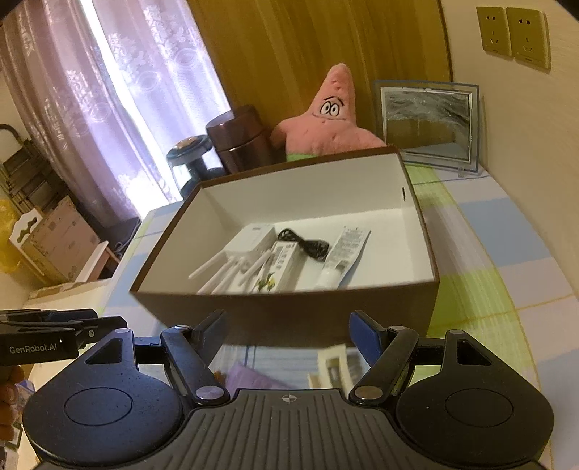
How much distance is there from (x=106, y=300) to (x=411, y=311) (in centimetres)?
57.3

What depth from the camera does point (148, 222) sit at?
66.8 cm

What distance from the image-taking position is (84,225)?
54.81 inches

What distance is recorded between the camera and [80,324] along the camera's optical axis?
14.7cm

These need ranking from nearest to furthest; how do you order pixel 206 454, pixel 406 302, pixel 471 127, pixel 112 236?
pixel 206 454
pixel 406 302
pixel 471 127
pixel 112 236

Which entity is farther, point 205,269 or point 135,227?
point 135,227

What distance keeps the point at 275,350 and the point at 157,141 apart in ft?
5.03

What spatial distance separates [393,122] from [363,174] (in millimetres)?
193

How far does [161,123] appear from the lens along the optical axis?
1.32 metres

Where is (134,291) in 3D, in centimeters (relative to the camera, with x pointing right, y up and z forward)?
(-19.7, -5.1, 30.2)

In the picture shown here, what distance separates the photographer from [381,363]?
7.0cm

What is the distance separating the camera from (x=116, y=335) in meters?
0.08

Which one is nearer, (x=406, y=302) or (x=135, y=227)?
(x=406, y=302)

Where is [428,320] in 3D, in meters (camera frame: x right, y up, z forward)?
(0.132, -0.065, 0.228)

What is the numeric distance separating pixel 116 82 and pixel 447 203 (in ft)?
5.51

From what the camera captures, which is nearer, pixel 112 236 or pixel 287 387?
pixel 287 387

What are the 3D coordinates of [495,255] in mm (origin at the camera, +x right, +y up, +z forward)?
(292, -6, 305)

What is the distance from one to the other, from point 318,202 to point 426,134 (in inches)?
10.59

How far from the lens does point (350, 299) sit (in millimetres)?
218

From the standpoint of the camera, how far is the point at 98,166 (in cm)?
147.1

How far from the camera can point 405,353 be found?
7.4 cm

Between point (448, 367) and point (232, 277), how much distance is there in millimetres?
350

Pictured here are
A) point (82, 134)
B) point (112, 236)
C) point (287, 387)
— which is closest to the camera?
point (287, 387)
